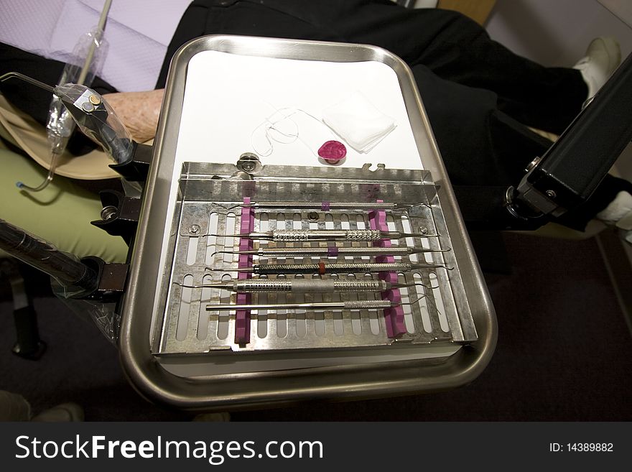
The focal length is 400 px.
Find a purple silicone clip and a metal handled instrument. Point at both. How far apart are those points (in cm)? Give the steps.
Purple silicone clip: at (245, 263), depth ≈ 29.1 cm
Metal handled instrument: at (300, 285), depth ≈ 27.4 cm
Difference across the image ≈ 4.3 cm
Depth difference = 29.1 - 27.4 = 1.7 cm
Straight-line distance = sqrt(difference across the image^2 + depth difference^2) = sqrt(4.3^2 + 1.7^2) = 4.6 cm
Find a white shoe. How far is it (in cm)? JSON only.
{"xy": [599, 62], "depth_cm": 62.9}
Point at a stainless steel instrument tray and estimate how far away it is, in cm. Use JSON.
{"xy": [294, 378], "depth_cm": 26.6}
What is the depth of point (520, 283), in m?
0.71
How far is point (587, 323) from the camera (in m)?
0.69
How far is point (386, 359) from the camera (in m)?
0.28
